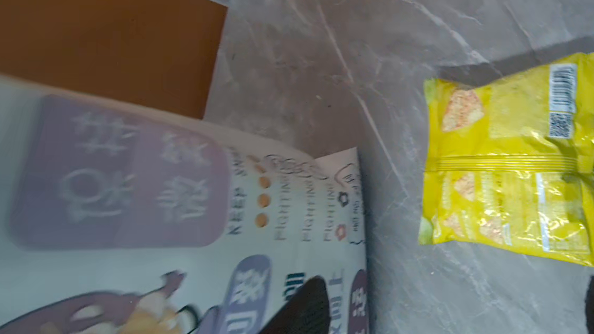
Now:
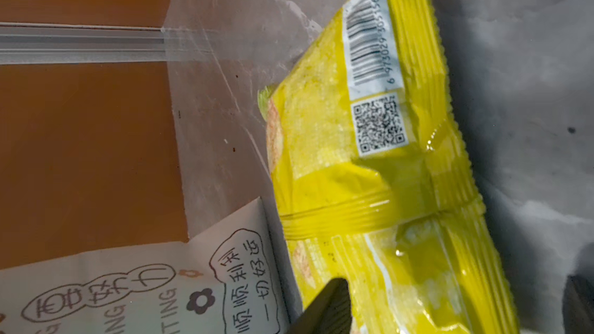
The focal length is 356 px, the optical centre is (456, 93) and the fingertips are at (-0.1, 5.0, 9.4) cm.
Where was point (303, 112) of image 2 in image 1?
[510, 105]
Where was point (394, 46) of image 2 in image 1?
[574, 93]
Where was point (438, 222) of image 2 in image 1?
[577, 177]
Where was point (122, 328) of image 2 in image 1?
[313, 195]
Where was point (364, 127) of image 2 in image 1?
[554, 124]
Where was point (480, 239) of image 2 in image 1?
out of view
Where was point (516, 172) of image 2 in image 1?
out of view
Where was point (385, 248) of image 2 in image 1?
[552, 180]
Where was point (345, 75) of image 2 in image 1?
[547, 97]
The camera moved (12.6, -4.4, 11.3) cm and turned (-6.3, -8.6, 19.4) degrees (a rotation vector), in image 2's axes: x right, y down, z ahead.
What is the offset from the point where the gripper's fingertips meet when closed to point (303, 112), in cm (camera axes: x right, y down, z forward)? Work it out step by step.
In image 1: (510, 105)
Lens distortion: small
Without the rotation = (510, 105) rotated by (6.3, 8.6, -19.4) degrees = (560, 38)
Parallax in x = 560 - 303 = 257 px
Pixels from centre = 560 - 456 = 104 px
Depth = (focal length * move right - pixels from centre * move ahead) / parallax = (356 * 12.6 - 104 * 11.3) / 257 = (4485.6 - 1175.2) / 257 = 3310.4 / 257 = 12.9 cm
Right of the camera = (x - centre x) * depth / focal length = (303 - 456) * 12.9 / 356 = -5.5 cm
Down from the camera = (y - centre y) * depth / focal length = (112 - 93) * 12.9 / 356 = 0.7 cm
From the fingertips = (right, down, depth) - fingertips = (-5.5, 0.7, 12.9) - (-0.1, 5.0, 9.4) = (-5.4, -4.3, 3.5) cm
Between the fingers? no
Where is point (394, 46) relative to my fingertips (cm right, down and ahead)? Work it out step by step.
In image 1: (574, 93)
Lens distortion: small
Without the rotation = (574, 93) rotated by (6.3, 8.6, -19.4) degrees = (624, 1)
Parallax in x = 624 - 394 = 230 px
Pixels from centre = 624 - 456 = 168 px
Depth = (focal length * move right - pixels from centre * move ahead) / parallax = (356 * 12.6 - 168 * 11.3) / 230 = (4485.6 - 1898.4) / 230 = 2587.2 / 230 = 11.2 cm
Right of the camera = (x - centre x) * depth / focal length = (394 - 456) * 11.2 / 356 = -2.0 cm
Down from the camera = (y - centre y) * depth / focal length = (46 - 93) * 11.2 / 356 = -1.5 cm
From the fingertips = (right, down, depth) - fingertips = (-2.0, -1.5, 11.2) - (-0.1, 5.0, 9.4) = (-1.9, -6.5, 1.8) cm
Between the fingers? no
